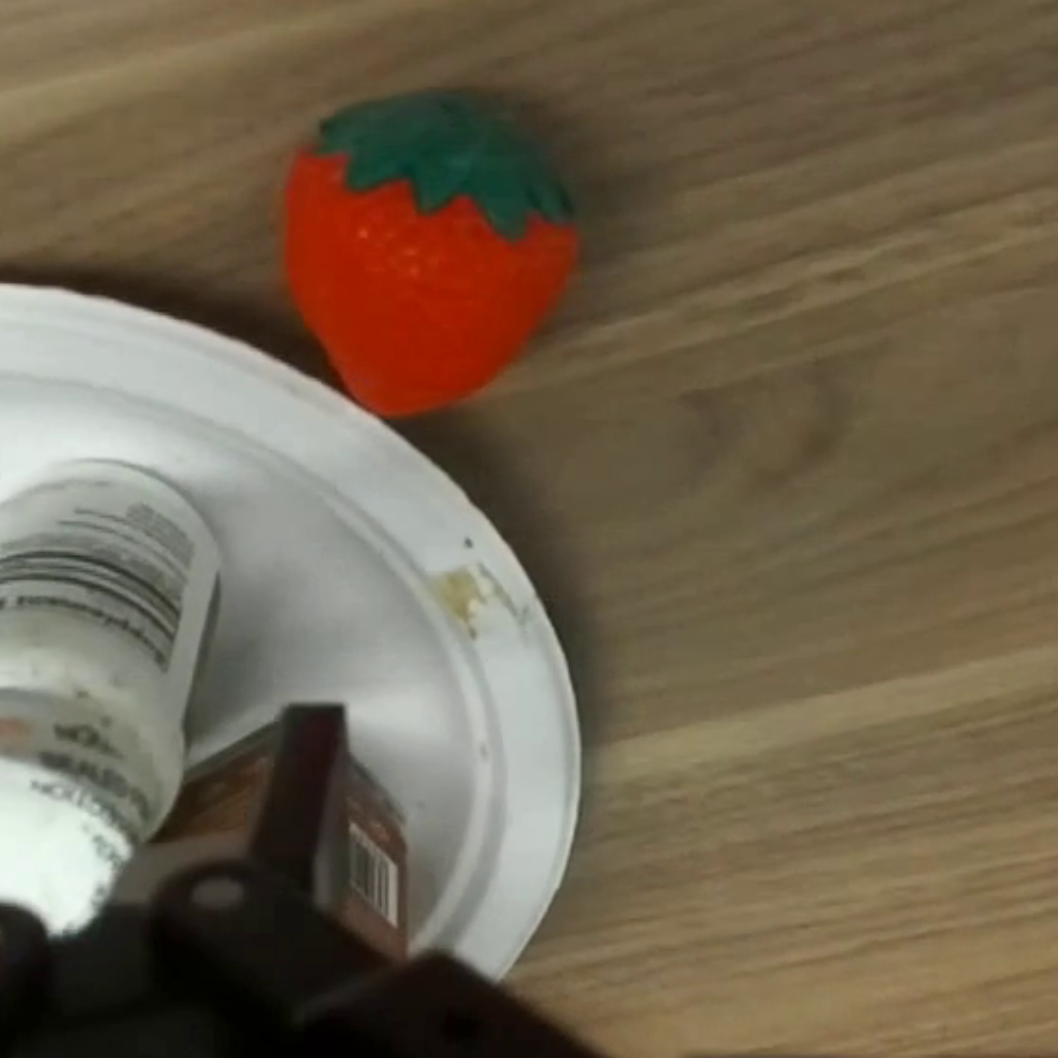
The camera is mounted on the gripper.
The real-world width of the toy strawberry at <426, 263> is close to 44 mm.
